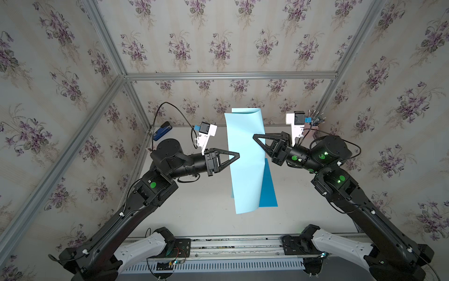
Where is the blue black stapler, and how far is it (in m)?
(166, 127), 1.169 m
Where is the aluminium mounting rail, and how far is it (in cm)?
(270, 248), 76.1 cm
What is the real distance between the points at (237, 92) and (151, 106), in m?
0.579
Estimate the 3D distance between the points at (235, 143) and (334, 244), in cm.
47.3
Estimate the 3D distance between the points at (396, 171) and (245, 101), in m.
0.809
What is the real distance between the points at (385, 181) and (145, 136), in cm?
136.2
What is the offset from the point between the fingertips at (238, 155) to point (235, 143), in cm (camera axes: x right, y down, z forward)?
-1.1, -3.6, -0.7
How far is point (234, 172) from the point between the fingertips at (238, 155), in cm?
5.1
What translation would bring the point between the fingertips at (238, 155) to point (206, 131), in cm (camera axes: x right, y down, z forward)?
-9.2, -7.0, -3.2
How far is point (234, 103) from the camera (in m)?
1.136
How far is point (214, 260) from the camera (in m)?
0.731
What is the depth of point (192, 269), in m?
0.701
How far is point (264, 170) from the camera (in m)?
0.518
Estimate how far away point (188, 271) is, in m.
0.697
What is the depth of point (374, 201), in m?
0.778
